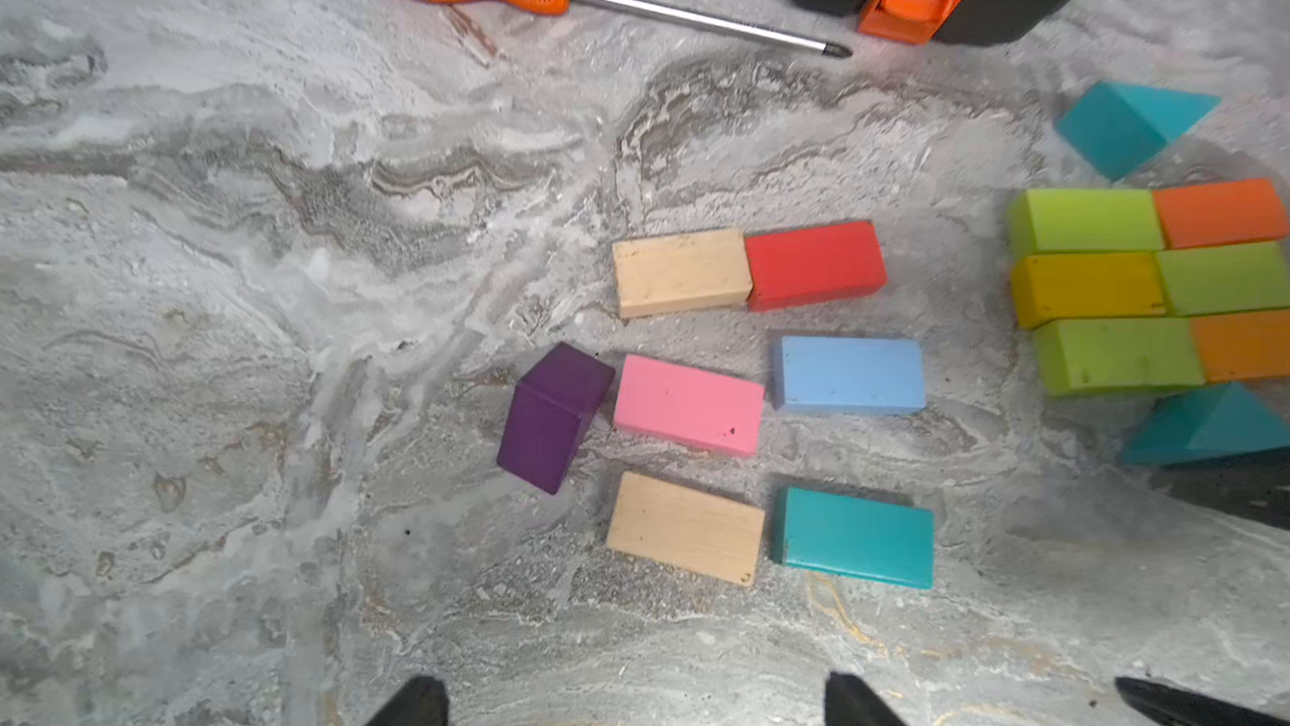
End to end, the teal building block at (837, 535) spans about 6 cm.
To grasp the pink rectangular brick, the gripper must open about 3 cm.
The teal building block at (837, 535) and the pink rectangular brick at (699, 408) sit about 7 cm from each other.
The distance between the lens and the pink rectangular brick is 22 cm.
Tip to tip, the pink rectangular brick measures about 6 cm.
